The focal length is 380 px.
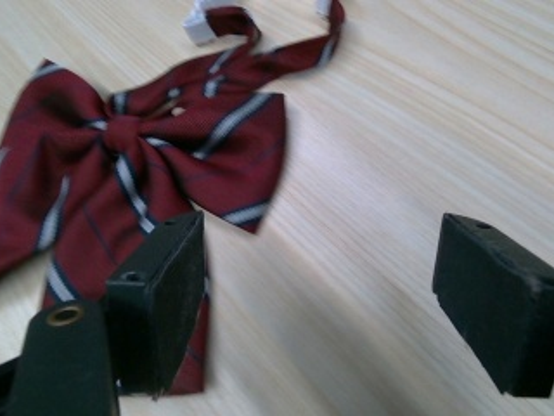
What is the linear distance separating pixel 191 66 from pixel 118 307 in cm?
14.0

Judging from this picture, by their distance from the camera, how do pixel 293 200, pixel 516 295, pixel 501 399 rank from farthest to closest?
pixel 293 200 → pixel 501 399 → pixel 516 295

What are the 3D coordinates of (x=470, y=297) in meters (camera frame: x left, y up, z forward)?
(-0.042, -0.019, 0.081)

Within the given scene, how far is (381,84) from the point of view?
163mm

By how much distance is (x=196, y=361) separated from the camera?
0.411ft

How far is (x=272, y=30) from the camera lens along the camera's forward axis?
0.18 m

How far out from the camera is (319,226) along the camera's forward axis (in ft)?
0.46

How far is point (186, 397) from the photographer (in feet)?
0.41

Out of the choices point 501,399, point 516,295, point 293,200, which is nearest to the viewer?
point 516,295

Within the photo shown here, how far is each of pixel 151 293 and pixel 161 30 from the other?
172mm

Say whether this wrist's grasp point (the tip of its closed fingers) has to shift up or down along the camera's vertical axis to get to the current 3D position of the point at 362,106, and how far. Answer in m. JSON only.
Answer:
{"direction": "up", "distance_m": 0.050}

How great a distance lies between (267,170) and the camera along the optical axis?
0.15m

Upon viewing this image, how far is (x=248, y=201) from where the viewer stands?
144mm

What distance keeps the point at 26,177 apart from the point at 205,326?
0.09m

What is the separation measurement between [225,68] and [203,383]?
5.14 inches

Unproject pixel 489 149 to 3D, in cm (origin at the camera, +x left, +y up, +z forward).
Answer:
(-8.3, 2.3, 14.5)

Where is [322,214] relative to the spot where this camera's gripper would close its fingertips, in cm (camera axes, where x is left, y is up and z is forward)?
(-0.7, 0.4, 3.0)

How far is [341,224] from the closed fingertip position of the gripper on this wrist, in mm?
31

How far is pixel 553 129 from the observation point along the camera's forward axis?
0.14 m

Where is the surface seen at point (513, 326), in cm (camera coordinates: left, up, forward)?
(-4.3, -2.2, 6.7)

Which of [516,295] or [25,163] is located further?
[25,163]

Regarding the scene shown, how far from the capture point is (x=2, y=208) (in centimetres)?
14.1

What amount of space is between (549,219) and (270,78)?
0.12m

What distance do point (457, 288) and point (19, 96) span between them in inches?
7.72

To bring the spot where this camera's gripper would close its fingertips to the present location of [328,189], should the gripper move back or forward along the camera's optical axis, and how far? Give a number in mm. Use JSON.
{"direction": "forward", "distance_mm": 34}

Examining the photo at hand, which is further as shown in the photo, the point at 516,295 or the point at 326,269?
the point at 326,269

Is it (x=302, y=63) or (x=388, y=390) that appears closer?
(x=388, y=390)
